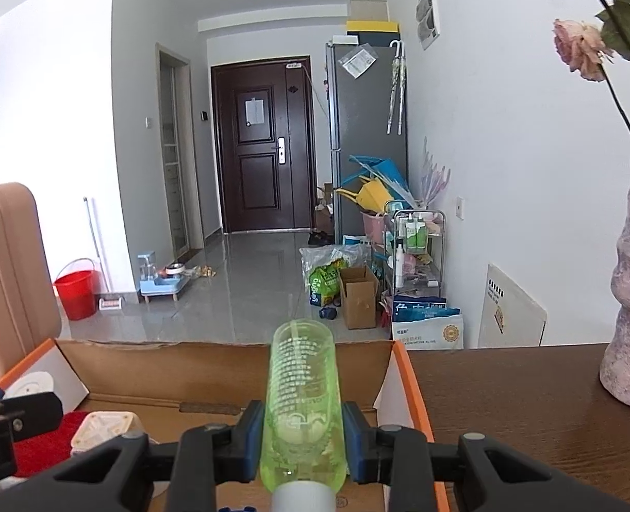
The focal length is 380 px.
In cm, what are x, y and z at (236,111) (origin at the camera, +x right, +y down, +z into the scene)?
(-89.7, -173.3, 424.8)

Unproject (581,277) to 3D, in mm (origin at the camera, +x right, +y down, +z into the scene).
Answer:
(591, 21, 705)

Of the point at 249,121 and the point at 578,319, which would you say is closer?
the point at 578,319

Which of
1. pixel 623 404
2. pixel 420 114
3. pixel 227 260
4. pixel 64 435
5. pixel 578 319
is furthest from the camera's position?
pixel 227 260

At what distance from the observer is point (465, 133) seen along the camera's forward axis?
1460 millimetres

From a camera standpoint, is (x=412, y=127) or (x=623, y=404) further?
(x=412, y=127)

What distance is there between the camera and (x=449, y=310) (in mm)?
1568

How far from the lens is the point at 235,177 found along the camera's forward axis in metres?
4.475

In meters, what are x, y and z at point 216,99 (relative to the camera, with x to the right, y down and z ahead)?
(-1.130, -1.893, 4.209)

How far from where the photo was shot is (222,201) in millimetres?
4558

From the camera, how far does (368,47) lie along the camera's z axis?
97.78 inches

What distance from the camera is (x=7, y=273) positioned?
1.041 ft

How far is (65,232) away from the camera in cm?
245.4

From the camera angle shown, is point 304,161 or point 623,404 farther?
point 304,161

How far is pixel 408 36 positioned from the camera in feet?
7.470

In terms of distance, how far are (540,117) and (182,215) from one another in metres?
3.361

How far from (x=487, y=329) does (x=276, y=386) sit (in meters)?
1.255

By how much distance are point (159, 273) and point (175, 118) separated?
1738 mm

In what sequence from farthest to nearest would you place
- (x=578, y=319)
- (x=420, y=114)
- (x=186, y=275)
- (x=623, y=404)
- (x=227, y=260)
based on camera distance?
(x=227, y=260)
(x=186, y=275)
(x=420, y=114)
(x=578, y=319)
(x=623, y=404)

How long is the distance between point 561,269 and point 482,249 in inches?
21.23

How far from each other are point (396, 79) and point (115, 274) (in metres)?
2.473

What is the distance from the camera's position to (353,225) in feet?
9.211

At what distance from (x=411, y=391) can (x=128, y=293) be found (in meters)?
2.784
